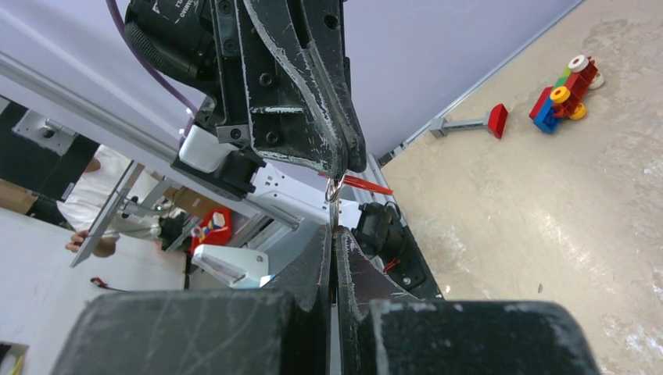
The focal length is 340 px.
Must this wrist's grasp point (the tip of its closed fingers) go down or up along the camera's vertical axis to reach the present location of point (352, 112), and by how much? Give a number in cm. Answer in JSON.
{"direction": "up", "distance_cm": 5.7}

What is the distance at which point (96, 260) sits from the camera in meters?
2.489

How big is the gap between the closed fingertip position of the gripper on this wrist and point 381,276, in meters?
0.060

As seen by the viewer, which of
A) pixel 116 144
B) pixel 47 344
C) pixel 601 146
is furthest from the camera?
pixel 47 344

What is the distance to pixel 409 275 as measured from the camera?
65.8cm

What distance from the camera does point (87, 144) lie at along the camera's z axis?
3.292 ft

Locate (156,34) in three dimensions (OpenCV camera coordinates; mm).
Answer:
(-120, -104, 223)

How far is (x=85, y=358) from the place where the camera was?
0.029 meters

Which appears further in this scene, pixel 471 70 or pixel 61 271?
pixel 61 271

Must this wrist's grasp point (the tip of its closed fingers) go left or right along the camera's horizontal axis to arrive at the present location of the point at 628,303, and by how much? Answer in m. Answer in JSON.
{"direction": "right", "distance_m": 0.376}

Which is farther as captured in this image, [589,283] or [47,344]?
[47,344]

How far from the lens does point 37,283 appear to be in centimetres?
212.1

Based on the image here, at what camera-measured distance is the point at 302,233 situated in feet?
3.091

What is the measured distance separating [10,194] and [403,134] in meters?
2.746

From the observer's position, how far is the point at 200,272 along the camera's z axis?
299.9 cm

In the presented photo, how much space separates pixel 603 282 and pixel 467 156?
329 mm

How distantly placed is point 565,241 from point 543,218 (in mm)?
50

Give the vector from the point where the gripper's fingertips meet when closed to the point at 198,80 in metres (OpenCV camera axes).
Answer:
(-0.102, -0.109, 0.102)

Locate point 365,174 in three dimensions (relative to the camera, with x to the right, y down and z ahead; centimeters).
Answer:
(7.2, -4.5, 88.2)

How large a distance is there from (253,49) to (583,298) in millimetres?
531

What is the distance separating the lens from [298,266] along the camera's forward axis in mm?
95

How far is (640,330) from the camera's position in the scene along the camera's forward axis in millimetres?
413

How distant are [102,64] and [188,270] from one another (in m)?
2.764

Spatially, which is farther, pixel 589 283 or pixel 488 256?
pixel 488 256

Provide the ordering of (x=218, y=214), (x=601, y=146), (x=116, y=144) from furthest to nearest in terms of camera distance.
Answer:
(x=218, y=214), (x=116, y=144), (x=601, y=146)

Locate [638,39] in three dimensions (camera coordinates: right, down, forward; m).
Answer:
(0.515, -0.262, 0.576)

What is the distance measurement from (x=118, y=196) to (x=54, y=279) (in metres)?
1.712
